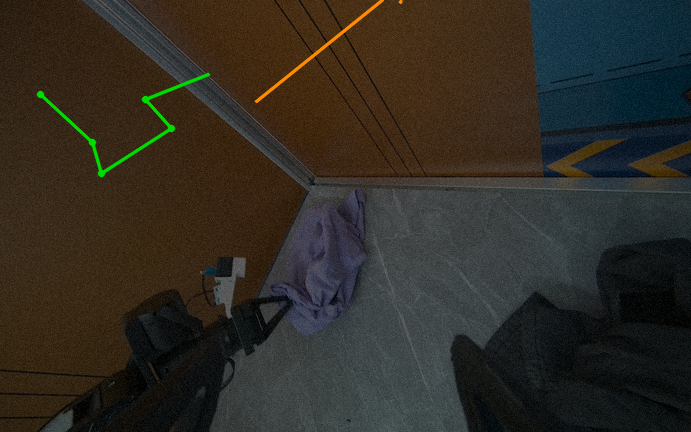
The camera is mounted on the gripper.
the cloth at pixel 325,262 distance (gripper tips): 0.380 metres.
